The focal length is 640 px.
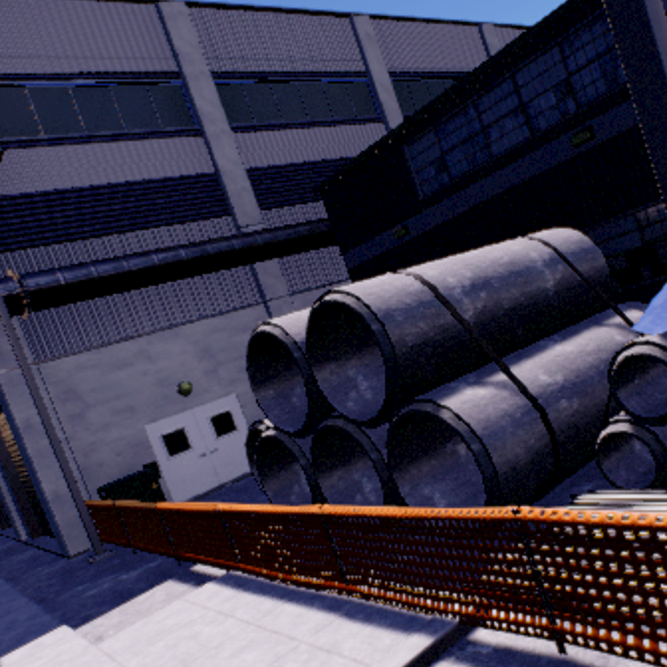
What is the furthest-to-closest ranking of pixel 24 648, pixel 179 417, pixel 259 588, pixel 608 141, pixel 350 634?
pixel 179 417, pixel 608 141, pixel 24 648, pixel 259 588, pixel 350 634

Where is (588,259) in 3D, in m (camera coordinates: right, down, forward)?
(4.65, -1.33, 11.15)

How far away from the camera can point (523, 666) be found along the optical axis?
487 cm

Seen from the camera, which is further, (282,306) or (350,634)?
(282,306)

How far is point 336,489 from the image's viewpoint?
1076cm

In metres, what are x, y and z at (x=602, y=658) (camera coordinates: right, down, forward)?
(2.10, 2.53, 4.57)

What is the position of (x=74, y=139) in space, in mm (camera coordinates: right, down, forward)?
(-7230, -5435, 19611)

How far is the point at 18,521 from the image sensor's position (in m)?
23.6

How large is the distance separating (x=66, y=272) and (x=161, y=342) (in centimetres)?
343

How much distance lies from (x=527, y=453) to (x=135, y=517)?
30.5 feet

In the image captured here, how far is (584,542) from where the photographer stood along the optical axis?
4369 mm

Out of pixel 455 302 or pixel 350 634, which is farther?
pixel 455 302

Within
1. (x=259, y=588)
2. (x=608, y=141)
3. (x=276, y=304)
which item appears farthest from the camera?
(x=276, y=304)

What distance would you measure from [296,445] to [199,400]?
30.7ft

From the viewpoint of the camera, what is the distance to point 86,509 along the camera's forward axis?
1567 cm

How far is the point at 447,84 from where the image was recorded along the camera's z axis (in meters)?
29.1

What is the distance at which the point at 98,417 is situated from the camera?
718 inches

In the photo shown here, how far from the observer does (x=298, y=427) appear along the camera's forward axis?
1105cm

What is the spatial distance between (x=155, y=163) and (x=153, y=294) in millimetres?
4163

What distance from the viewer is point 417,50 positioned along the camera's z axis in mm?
28296

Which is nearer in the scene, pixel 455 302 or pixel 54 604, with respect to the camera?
pixel 455 302

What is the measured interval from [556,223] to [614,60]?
3.34 metres

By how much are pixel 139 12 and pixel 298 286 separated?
9.72 metres
